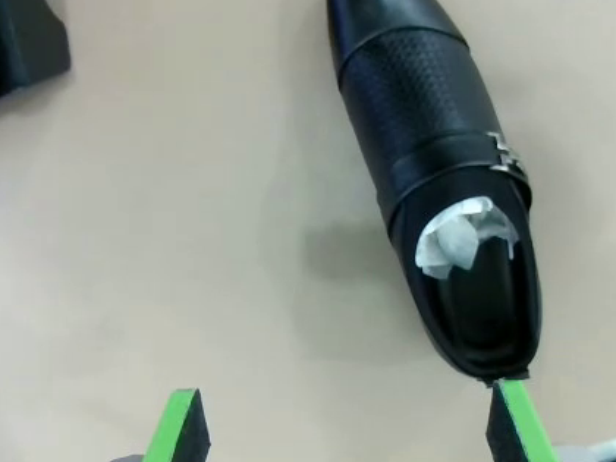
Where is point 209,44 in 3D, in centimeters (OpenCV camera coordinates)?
(-7.0, -13.0, 35.2)

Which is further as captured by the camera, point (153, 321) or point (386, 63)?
point (153, 321)

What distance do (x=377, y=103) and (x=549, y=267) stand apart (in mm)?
167

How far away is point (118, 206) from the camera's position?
1.253ft

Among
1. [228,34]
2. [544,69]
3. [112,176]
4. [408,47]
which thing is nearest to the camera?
[408,47]

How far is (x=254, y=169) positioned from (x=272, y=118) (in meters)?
0.037

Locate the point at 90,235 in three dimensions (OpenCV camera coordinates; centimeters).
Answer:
(-16.9, 0.3, 39.0)

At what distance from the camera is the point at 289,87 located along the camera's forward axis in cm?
34.9

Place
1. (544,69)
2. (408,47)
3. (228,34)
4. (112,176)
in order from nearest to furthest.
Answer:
(408,47) < (544,69) < (228,34) < (112,176)

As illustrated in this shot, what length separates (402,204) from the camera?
27.2 centimetres

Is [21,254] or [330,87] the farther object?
[21,254]

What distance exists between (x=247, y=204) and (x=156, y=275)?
0.090 meters

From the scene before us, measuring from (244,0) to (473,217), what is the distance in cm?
21.2

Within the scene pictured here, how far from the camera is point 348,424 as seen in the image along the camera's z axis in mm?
384

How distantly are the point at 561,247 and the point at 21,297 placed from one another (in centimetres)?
42.9

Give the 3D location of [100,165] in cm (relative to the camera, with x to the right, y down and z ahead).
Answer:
(-15.6, -5.0, 37.9)

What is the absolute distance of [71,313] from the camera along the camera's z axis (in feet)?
1.326

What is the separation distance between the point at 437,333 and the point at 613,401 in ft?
0.621

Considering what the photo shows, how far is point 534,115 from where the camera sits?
326mm

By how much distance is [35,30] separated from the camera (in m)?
0.331

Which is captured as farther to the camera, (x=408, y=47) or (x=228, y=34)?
(x=228, y=34)

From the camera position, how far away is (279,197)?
14.27 inches

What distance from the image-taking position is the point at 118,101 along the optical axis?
36.9 centimetres
